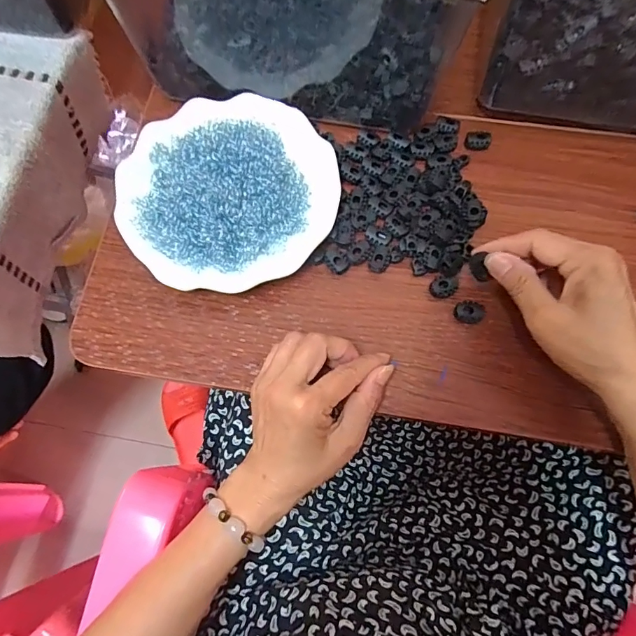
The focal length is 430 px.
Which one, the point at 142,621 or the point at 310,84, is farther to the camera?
the point at 310,84

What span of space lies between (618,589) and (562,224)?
0.324 meters

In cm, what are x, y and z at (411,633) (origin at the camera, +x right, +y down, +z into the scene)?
(7.4, 25.0, 33.5)

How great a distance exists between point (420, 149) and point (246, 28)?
0.673 feet

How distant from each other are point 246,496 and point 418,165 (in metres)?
0.311

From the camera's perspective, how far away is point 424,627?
1.119ft

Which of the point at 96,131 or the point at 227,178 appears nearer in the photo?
the point at 227,178

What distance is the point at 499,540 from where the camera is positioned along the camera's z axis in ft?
1.379

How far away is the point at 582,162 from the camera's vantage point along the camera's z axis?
407 millimetres

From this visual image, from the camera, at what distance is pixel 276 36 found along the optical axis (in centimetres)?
43.0

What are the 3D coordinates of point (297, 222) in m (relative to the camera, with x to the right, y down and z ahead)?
(-0.018, -0.079, 0.362)

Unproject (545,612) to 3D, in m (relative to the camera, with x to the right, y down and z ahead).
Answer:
(0.200, 0.260, 0.380)

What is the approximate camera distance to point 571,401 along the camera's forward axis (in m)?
0.335

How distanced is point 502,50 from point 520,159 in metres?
0.091

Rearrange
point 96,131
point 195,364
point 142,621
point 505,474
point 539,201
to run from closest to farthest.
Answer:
1. point 142,621
2. point 195,364
3. point 539,201
4. point 505,474
5. point 96,131

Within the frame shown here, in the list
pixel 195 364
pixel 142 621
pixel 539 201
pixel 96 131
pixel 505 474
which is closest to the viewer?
pixel 142 621

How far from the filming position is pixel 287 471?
29.6 cm

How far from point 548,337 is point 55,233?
53.1 cm

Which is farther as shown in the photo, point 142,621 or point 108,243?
point 108,243

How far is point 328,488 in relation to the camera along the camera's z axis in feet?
1.471

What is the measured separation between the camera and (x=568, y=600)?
381 millimetres

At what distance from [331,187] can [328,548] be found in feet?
1.087

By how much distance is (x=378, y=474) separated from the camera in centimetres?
50.5
